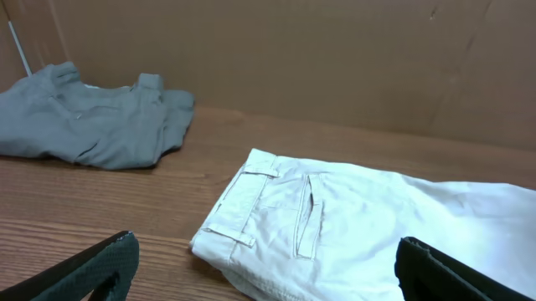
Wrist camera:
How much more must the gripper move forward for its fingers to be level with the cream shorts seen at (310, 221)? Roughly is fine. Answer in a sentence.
In the pointing direction, the distance still to close between the jaws and the cream shorts seen at (310, 221) is 17 cm.
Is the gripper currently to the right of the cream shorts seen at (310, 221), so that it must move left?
Nope
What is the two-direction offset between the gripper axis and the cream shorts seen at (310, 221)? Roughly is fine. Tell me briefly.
You'd move 5 cm right and 13 cm down.
